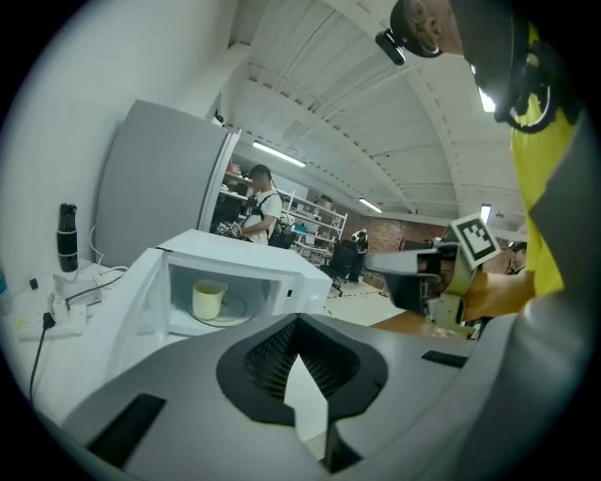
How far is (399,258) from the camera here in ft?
0.539

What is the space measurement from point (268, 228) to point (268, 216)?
122 millimetres

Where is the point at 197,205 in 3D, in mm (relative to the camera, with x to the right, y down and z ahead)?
(-465, -158, 545)

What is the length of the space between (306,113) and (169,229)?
2405 mm

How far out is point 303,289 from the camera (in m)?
0.363

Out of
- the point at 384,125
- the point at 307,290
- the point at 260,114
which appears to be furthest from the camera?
the point at 260,114

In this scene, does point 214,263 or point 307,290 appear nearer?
point 214,263

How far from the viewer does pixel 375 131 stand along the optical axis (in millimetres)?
1775

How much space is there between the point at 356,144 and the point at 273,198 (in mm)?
2126

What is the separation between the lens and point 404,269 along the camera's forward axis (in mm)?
159

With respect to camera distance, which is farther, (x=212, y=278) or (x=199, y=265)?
(x=212, y=278)

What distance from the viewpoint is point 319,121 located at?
1.888m

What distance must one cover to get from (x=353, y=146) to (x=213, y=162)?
2.614 meters

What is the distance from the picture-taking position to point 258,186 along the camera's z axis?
1345 mm

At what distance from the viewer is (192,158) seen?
477 mm

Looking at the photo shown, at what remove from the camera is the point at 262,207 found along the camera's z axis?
1.320 m

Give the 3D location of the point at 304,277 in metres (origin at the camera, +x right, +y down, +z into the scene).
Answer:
(0.008, 0.098, 0.366)

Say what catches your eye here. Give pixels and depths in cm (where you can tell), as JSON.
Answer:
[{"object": "glass plate", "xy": [231, 318]}, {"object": "cup", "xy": [208, 299], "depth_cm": 33.1}]
